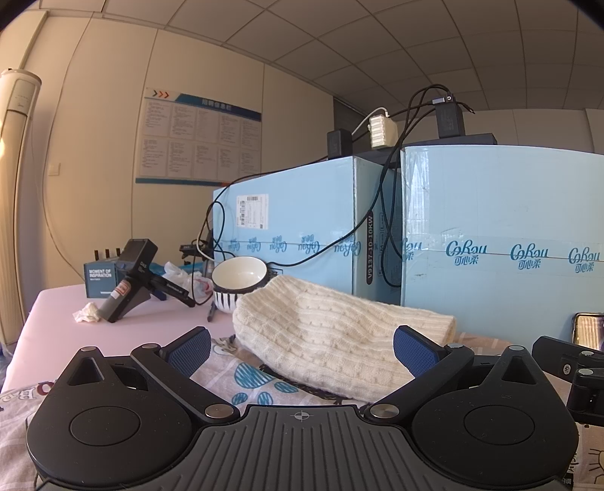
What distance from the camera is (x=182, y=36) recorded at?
1724 mm

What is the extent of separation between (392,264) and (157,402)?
46.5cm

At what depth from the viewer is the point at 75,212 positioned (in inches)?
55.28

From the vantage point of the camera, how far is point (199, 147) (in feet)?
6.756

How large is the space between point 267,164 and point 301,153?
1.653 feet

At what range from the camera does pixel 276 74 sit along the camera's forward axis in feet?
8.360

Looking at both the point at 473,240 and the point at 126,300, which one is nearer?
the point at 473,240

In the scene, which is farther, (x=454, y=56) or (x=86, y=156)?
(x=454, y=56)

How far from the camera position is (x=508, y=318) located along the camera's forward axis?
285mm

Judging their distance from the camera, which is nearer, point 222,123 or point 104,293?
point 104,293

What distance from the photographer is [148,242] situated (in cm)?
49.6

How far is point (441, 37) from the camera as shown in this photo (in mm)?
1703

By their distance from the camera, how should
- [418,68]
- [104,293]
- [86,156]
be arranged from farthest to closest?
[418,68]
[86,156]
[104,293]

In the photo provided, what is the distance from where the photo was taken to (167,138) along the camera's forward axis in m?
1.848

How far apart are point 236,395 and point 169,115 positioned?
2.256 meters

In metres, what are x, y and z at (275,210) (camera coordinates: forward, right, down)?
(0.553, -0.055, -0.098)

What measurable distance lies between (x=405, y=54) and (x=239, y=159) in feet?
6.459

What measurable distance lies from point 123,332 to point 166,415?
460 millimetres

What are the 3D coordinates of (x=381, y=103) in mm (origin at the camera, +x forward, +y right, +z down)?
(3372, 1081, -2178)

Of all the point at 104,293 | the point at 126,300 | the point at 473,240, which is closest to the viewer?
the point at 473,240

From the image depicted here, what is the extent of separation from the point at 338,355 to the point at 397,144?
1.153ft

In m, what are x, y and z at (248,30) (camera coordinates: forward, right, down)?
(1.817, -0.480, -2.001)

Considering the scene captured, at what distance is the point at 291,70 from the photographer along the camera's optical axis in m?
2.601
